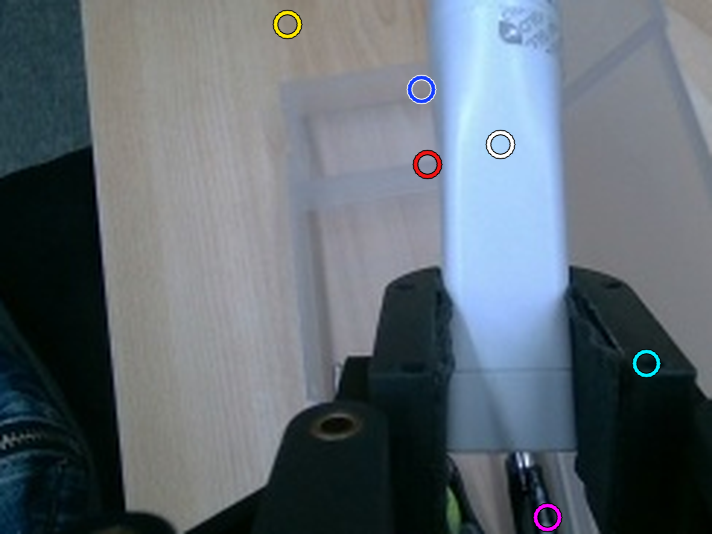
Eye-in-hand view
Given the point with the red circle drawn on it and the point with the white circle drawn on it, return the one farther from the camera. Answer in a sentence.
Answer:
The point with the red circle drawn on it is further away.
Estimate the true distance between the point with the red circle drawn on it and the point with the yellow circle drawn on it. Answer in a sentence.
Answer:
I get 90 millimeters.
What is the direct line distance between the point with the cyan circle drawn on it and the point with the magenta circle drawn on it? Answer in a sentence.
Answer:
I'd say 137 millimeters.
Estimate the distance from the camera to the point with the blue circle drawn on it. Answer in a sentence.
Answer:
I'd say 252 millimeters.
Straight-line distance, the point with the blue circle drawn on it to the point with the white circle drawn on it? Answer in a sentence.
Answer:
The distance is about 161 millimeters.
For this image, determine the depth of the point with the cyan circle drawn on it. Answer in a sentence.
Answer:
It's roughly 72 millimeters from the lens.
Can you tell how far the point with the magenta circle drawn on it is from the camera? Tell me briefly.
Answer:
190 millimeters, roughly.
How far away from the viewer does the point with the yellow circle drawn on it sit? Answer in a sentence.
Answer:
It's 273 millimeters away.
